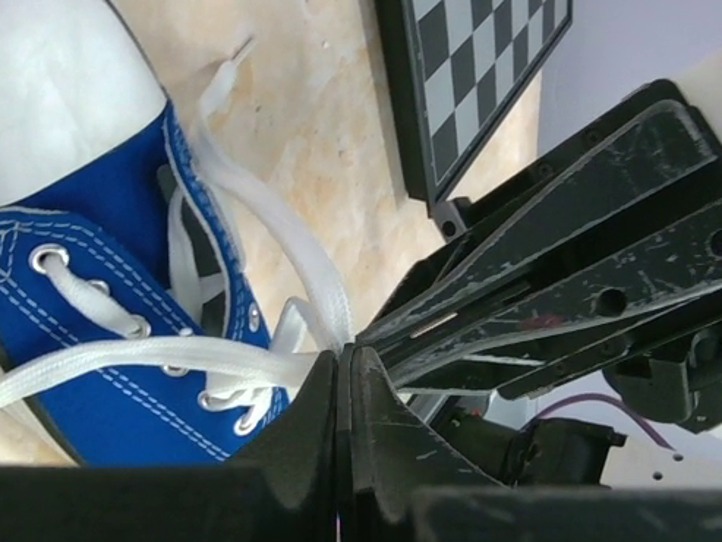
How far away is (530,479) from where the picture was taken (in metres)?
0.491

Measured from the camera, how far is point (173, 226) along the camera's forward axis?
195 mm

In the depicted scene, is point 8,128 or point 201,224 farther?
point 201,224

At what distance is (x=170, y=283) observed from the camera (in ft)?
0.651

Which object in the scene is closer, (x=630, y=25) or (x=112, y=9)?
(x=112, y=9)

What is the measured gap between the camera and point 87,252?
0.558 ft

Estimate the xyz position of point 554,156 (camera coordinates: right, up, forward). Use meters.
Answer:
(0.063, 0.037, 0.208)

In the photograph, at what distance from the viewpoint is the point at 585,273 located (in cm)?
17.4

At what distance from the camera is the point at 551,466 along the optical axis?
48.4 centimetres

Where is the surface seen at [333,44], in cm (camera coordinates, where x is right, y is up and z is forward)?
(-1.4, 11.4, 32.0)

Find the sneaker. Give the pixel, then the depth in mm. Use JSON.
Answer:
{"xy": [91, 287], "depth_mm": 172}

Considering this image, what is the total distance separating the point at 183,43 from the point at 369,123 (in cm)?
14.7

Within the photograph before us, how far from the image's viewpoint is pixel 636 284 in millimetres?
173

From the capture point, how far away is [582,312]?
0.174 m

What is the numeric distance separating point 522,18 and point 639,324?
1.152 feet

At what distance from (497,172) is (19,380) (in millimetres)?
470

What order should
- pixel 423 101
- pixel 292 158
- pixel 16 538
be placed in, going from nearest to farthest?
pixel 16 538 → pixel 292 158 → pixel 423 101

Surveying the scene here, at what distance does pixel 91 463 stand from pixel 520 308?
0.469 feet
